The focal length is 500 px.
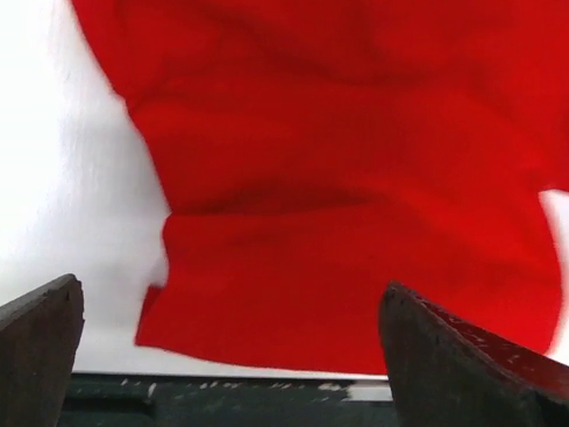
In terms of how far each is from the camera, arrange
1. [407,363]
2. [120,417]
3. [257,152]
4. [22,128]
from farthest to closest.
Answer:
1. [120,417]
2. [257,152]
3. [22,128]
4. [407,363]

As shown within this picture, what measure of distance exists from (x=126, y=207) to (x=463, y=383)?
14.5 cm

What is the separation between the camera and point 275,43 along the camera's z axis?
0.599ft

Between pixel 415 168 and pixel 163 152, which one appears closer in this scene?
pixel 163 152

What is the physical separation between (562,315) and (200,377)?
20.4 cm

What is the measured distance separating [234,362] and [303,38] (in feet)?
0.484

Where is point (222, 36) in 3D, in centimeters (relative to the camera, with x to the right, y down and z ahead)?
(-2.2, -6.2, 17.6)

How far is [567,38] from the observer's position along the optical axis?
0.216 meters

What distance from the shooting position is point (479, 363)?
0.284ft

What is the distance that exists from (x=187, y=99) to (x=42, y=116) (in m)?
0.052

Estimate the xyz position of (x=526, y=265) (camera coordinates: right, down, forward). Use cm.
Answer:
(12.4, 2.7, 26.5)

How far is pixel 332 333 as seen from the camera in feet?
0.810

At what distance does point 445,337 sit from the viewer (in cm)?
10.0

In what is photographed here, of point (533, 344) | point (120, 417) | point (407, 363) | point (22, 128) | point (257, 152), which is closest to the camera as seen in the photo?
point (407, 363)

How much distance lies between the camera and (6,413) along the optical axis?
0.097 meters

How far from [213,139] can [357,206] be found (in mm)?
70

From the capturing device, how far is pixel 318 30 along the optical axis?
0.185 meters

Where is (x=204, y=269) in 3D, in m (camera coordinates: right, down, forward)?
(-0.035, 0.024, 0.213)

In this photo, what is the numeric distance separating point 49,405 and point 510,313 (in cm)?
23.8

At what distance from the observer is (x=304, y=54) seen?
0.187 m

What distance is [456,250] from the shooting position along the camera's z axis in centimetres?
24.6

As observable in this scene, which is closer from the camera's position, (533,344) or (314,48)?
(314,48)

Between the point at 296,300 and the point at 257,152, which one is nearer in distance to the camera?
the point at 257,152
